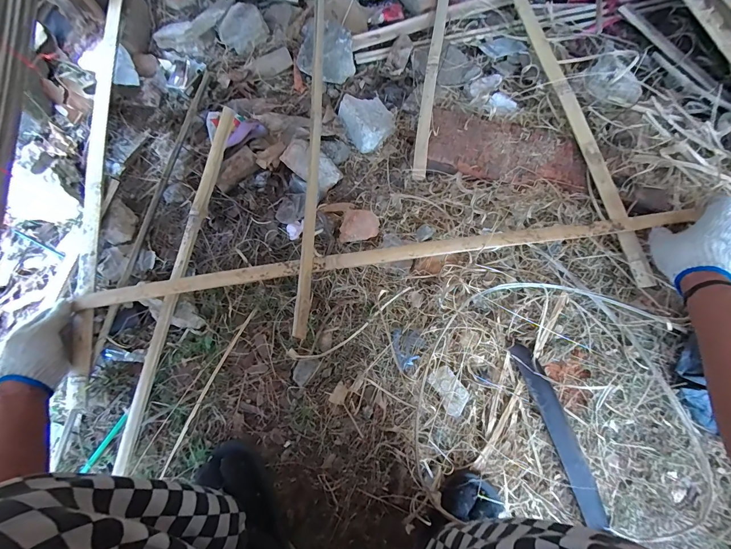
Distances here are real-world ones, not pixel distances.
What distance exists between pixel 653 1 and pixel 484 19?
0.339 meters

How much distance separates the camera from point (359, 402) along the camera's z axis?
531mm

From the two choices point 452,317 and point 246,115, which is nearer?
point 452,317

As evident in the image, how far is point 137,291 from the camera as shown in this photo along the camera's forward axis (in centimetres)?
51.4

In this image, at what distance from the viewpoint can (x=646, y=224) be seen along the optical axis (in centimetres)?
49.6

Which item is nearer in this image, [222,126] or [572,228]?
[572,228]

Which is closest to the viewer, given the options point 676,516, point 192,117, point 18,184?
point 676,516

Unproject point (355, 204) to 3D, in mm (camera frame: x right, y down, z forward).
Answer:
(-18, -130, 622)

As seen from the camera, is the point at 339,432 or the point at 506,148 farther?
the point at 506,148

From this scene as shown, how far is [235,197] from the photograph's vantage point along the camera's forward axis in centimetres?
63.6

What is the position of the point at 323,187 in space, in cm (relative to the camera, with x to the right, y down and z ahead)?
(-7.5, -15.3, 59.2)

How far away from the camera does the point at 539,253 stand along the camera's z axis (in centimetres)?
55.8

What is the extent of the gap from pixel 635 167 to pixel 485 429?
47.9 centimetres

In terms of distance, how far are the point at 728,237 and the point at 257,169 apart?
704 millimetres

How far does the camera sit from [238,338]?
54.7 centimetres

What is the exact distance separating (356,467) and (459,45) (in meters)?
0.822

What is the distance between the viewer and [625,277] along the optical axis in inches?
20.93

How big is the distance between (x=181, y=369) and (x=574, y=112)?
2.599 feet

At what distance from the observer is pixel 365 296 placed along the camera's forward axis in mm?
559

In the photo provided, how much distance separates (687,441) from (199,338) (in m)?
0.743

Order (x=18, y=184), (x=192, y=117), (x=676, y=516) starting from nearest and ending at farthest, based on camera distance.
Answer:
(x=676, y=516) < (x=192, y=117) < (x=18, y=184)

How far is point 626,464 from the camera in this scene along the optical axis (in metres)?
0.479

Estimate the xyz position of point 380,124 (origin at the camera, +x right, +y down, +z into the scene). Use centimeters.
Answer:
(2.9, -28.5, 64.0)
